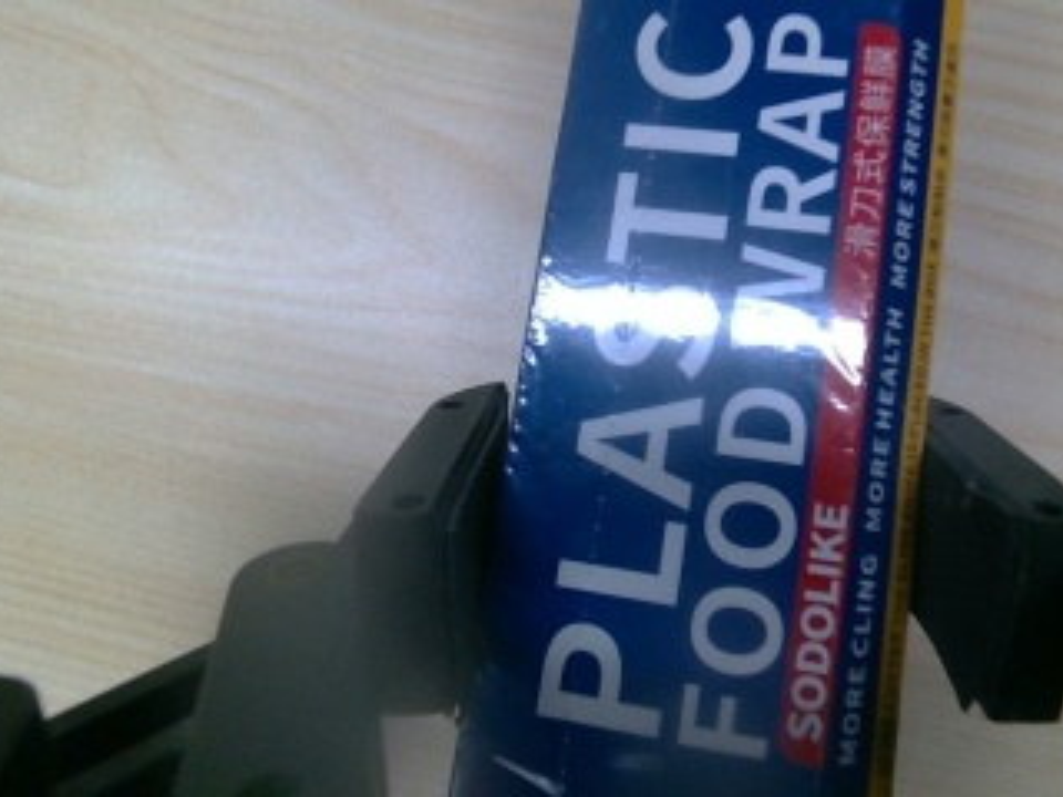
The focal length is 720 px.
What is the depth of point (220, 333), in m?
0.136
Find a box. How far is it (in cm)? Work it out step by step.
Pixel: (699, 589)
Opposite edges: (520, 381), (921, 418)
Size in the image = √((921 - 520)² + (418 - 381)²) = 403 px
Physical size ≈ 4.4 cm
Depth = focal length · physical size / size in the image = 720 · 4.4 / 403 = 7.9 cm
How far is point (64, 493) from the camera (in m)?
0.132
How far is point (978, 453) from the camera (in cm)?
8.0
